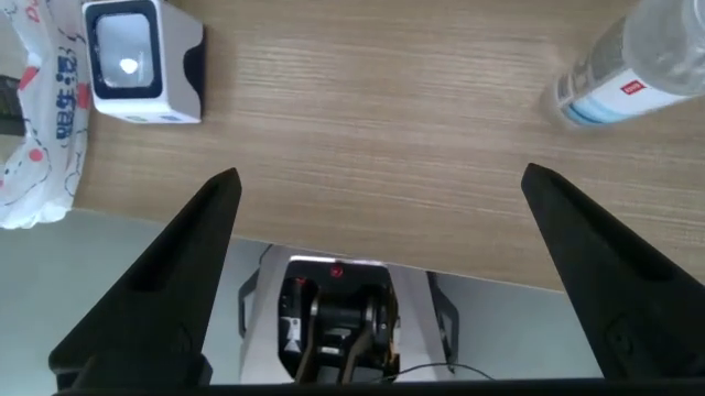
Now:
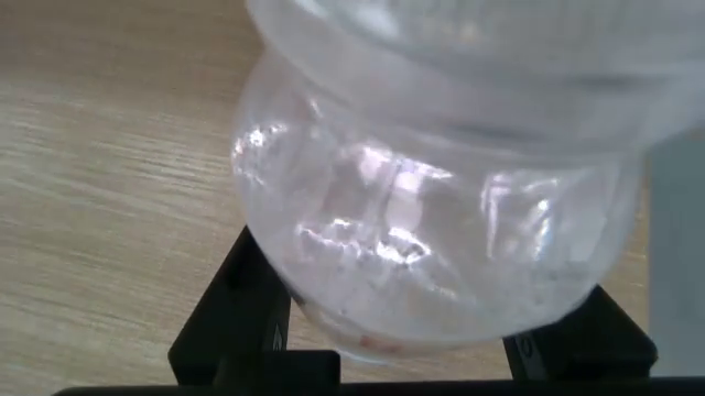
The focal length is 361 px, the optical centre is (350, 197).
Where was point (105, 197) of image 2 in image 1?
[358, 56]
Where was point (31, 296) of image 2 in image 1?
[333, 122]
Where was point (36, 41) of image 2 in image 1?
out of view
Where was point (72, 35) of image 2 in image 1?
out of view
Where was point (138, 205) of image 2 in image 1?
[381, 56]
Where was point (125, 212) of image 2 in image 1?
[374, 63]
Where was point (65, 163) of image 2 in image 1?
[326, 40]
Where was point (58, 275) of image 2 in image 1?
[345, 108]
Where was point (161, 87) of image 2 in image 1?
out of view
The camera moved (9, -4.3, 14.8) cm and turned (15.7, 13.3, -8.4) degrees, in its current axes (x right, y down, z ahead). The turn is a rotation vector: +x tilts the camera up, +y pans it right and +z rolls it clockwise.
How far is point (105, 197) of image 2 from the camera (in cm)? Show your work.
In image 1: (358, 56)
Lens distortion: small
Without the rotation = (358, 56) rotated by (-15.7, -13.3, 8.4) degrees = (288, 157)
Disparity in x = 288 − 105 = 183 px
Pixels from centre = 288 − 350 = -62 px
Depth = (focal length × move right − pixels from centre × move ahead) ÷ disparity = (361 × 9 − (-62) × 14.8) ÷ 183 = (3249 − (-917.6)) ÷ 183 = 4166.6 ÷ 183 = 22.8 cm
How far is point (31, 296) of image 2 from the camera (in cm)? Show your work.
In image 1: (333, 122)
Lens distortion: small
Without the rotation = (333, 122) rotated by (-15.7, -13.3, 8.4) degrees = (252, 213)
Disparity in x = 252 − 31 = 221 px
Pixels from centre = 252 − 350 = -98 px
Depth = (focal length × move right − pixels from centre × move ahead) ÷ disparity = (361 × 9 − (-98) × 14.8) ÷ 221 = (3249 − (-1450.4)) ÷ 221 = 4699.4 ÷ 221 = 21.3 cm
